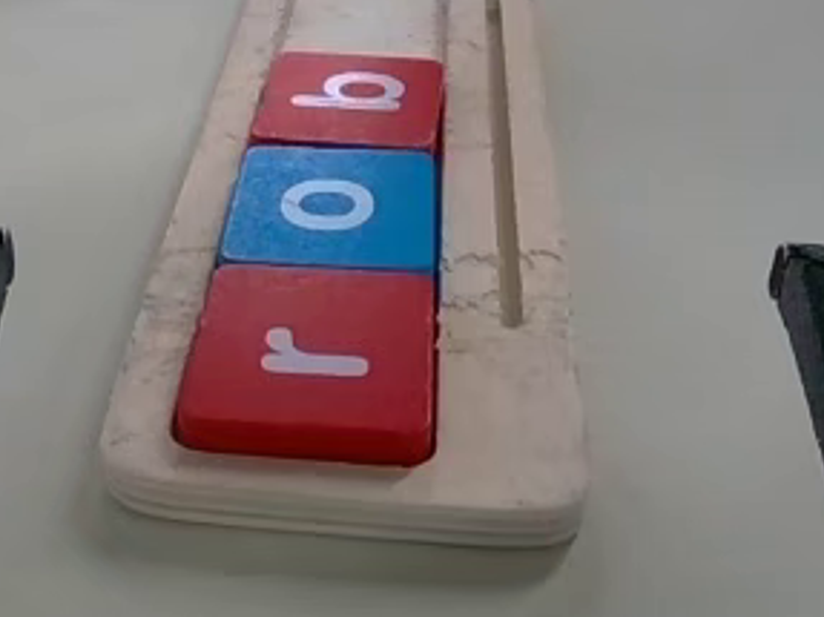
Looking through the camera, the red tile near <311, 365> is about 133mm away.
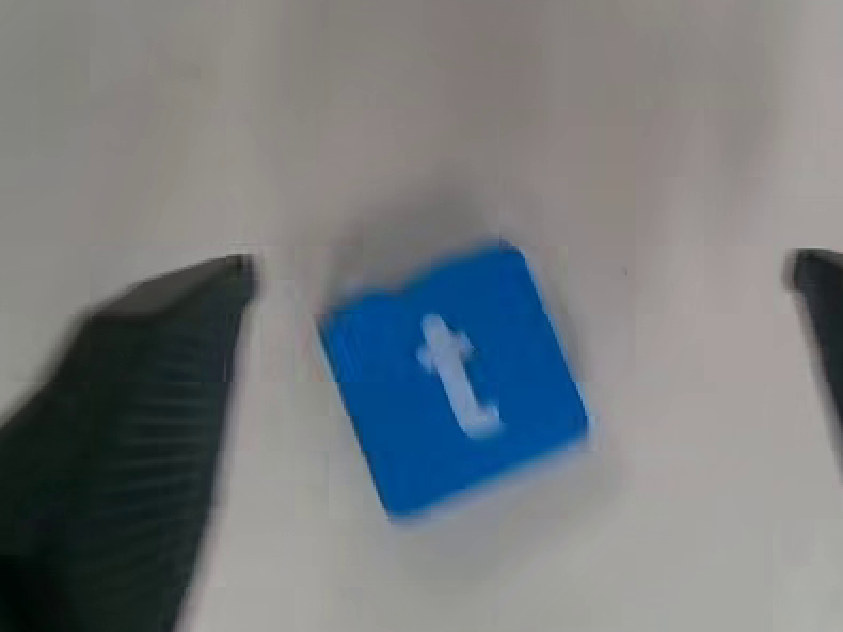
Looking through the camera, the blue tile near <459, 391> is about 116mm away.
